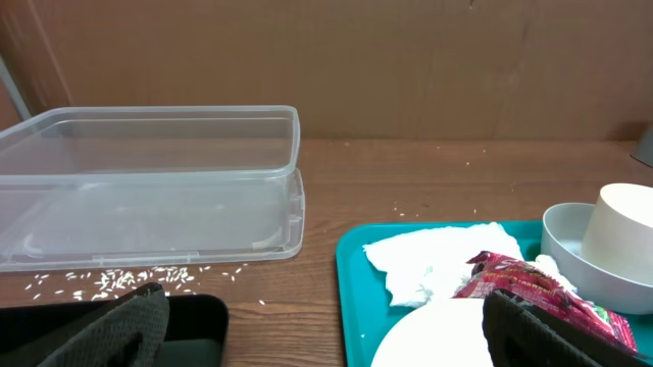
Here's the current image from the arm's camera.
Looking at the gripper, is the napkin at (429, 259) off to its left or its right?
right
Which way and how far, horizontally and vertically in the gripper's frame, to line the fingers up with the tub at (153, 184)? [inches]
left by 5.8 inches / down by 2.0 inches
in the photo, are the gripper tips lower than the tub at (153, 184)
yes
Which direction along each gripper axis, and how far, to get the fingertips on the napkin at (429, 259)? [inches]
right by 3.9 inches / down by 5.5 inches / forward by 7.5 inches
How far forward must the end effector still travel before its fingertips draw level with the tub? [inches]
7.1 inches
